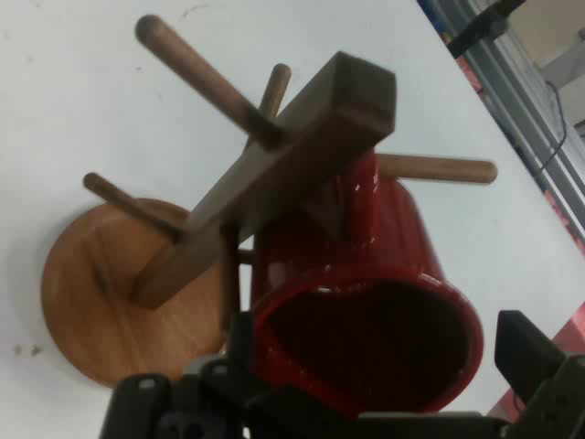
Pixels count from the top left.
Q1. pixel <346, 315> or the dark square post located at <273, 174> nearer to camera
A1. dark square post located at <273, 174>

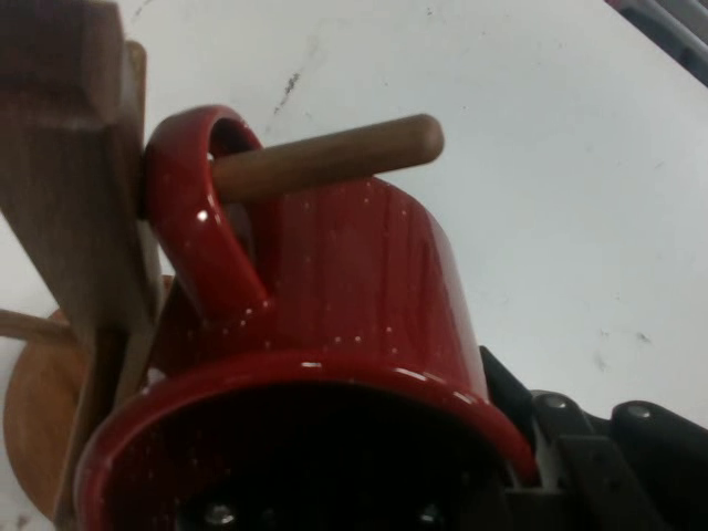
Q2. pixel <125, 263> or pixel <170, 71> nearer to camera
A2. pixel <125, 263>

